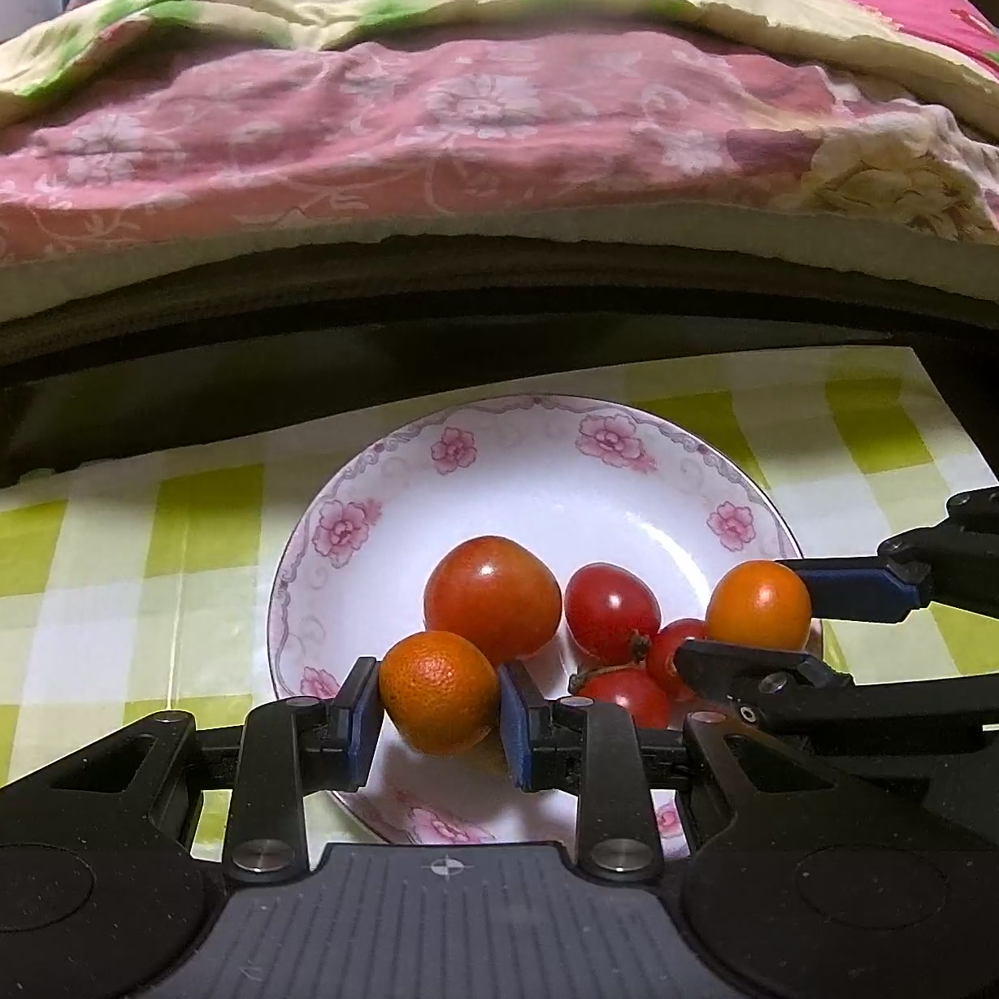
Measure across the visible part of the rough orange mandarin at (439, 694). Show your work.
Real size: about 2.9 cm
Opposite edges: (439, 631), (439, 755)
Size in pixels = 755 - 631 = 124 px
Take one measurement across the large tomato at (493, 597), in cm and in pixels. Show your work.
Real size: about 4.2 cm
Opposite edges: (435, 567), (557, 631)
Size in pixels = sqrt((557 - 435)^2 + (631 - 567)^2) = 138 px
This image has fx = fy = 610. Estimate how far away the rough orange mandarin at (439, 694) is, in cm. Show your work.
Depth = focal length * real size / size in pixels = 610 * 2.9 / 124 = 14.3 cm
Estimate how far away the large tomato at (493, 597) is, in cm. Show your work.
Depth = focal length * real size / size in pixels = 610 * 4.2 / 138 = 18.6 cm
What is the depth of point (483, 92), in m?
0.18
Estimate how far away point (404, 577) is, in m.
0.22
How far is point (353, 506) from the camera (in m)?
0.22
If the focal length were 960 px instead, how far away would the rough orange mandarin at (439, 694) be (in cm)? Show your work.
Depth = focal length * real size / size in pixels = 960 * 2.9 / 124 = 22.5 cm
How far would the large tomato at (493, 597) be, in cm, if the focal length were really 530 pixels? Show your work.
Depth = focal length * real size / size in pixels = 530 * 4.2 / 138 = 16.1 cm
